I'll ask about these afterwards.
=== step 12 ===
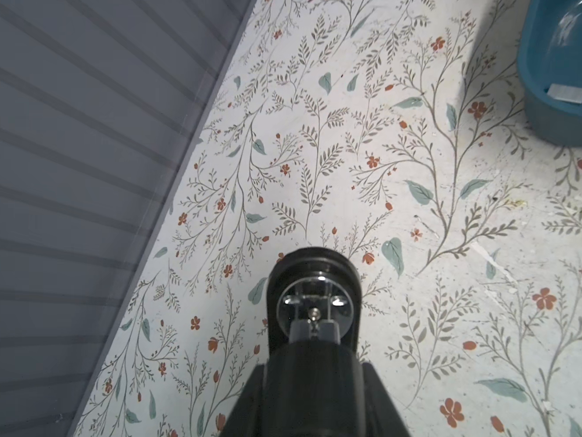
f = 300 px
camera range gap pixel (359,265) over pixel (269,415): 22.1 centimetres
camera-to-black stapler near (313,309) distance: 9.6 centimetres
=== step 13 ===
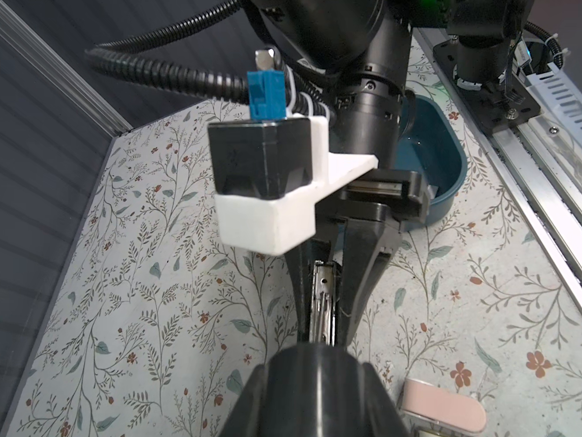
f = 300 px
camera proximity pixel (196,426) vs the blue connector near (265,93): the blue connector near (265,93)
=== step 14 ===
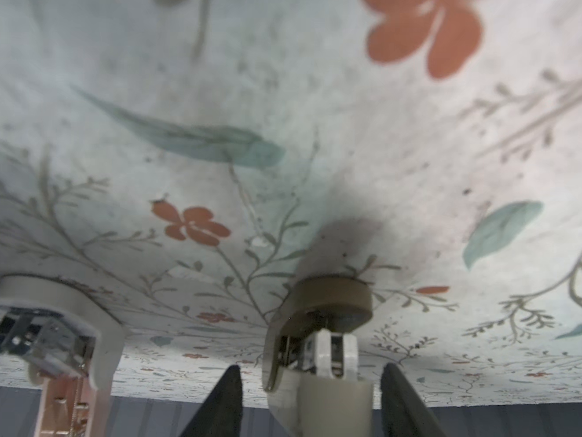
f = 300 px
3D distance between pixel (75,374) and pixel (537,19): 18.6 centimetres
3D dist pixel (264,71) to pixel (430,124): 2.7 centimetres
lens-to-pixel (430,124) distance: 4.5 centimetres
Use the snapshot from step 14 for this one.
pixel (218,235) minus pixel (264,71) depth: 3.7 centimetres
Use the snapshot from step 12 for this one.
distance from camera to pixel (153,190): 50.7 centimetres
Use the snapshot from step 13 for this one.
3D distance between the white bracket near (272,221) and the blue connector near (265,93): 4.2 centimetres
